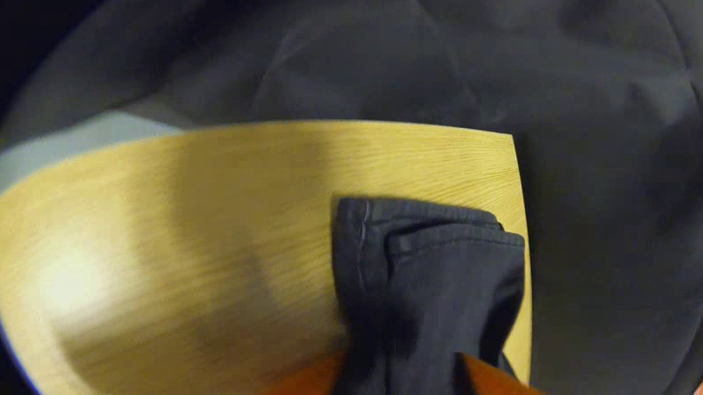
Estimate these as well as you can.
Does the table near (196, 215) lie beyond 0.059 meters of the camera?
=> Yes.
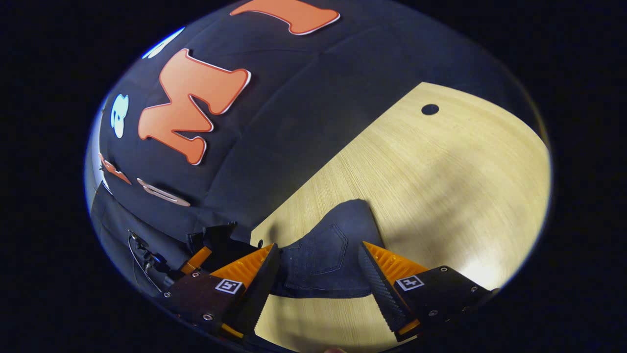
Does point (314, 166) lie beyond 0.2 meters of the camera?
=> Yes.
